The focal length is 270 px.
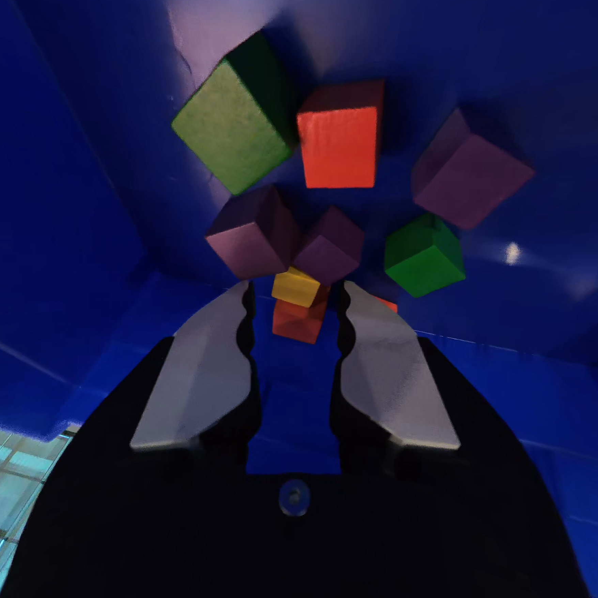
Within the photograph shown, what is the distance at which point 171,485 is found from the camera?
0.049m

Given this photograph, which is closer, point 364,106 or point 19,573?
point 19,573

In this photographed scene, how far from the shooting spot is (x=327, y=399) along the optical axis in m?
0.139

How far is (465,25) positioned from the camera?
0.067m

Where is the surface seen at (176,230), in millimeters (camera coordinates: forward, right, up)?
(141, -63, 35)

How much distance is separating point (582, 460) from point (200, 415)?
6.93 inches

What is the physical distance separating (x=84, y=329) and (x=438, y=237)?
0.160m

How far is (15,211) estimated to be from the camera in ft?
0.305

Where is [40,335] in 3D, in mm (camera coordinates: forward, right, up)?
(112, -107, -15)

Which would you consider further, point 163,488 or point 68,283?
point 68,283

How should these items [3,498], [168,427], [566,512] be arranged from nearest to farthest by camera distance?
[168,427] → [566,512] → [3,498]

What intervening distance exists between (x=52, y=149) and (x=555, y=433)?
0.248 m

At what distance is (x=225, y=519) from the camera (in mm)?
45

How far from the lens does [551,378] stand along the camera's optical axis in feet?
0.488

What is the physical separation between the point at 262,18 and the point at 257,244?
6.0cm

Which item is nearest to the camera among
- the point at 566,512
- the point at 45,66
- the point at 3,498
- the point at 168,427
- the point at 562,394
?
the point at 168,427

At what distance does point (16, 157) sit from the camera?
89 mm

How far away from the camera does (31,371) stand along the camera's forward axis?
112mm

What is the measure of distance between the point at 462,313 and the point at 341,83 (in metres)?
0.118

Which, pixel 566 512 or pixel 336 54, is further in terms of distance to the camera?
pixel 566 512

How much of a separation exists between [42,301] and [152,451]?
93 mm

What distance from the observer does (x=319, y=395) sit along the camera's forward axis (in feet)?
0.458

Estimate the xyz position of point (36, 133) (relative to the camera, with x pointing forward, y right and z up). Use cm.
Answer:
(9.3, -8.8, 5.5)
